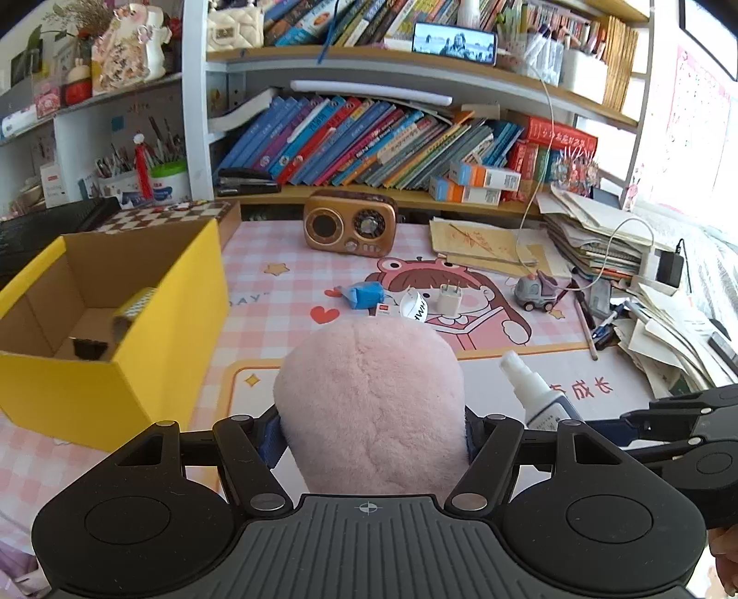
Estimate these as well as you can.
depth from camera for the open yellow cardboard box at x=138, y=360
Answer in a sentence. I'd estimate 18.3 centimetres.
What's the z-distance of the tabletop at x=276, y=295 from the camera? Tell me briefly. Looks like 42.1 centimetres.
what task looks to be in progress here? The gripper seems to be picking up the fuzzy pink round object from the desk, though where it will go isn't clear.
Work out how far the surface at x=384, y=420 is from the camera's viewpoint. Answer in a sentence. The surface at x=384, y=420 sits about 10.2 centimetres away.
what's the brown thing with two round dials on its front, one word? Radio
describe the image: A black gripper is around a fuzzy pale pink round object over a cluttered desk, with an open yellow box on the left and shelves of books at the back.
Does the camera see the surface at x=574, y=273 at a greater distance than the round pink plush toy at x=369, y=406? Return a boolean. true
